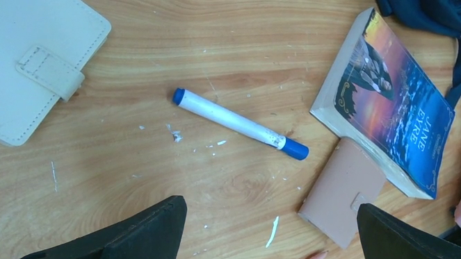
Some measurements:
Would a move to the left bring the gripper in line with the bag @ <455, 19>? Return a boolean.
false

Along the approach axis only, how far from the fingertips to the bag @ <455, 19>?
32 cm from the fingertips.

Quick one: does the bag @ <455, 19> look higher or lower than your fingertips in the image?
In the image, the bag @ <455, 19> appears higher than the fingertips.

